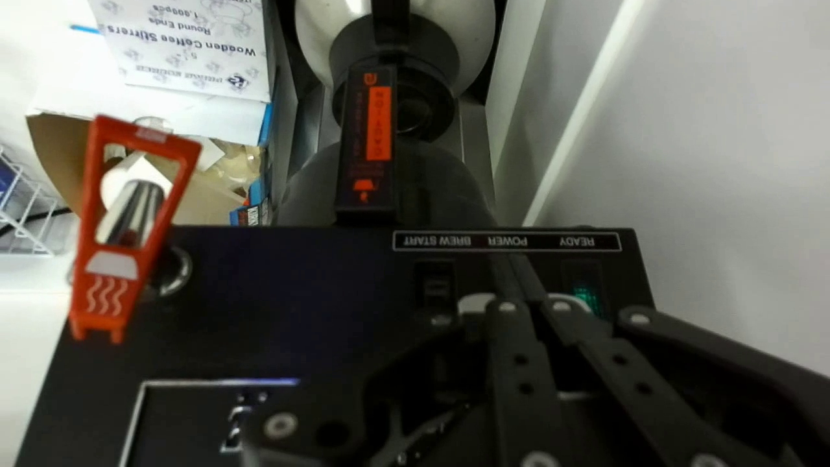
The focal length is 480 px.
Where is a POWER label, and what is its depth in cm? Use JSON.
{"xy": [507, 240], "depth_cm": 19.5}
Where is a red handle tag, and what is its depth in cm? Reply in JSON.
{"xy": [130, 233], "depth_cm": 13.6}
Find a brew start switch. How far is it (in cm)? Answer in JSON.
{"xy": [435, 285], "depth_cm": 18.3}
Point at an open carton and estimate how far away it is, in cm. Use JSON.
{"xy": [59, 150], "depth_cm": 55.2}
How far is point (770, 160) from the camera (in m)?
0.210
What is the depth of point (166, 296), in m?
0.175
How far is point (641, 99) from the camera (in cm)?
32.2
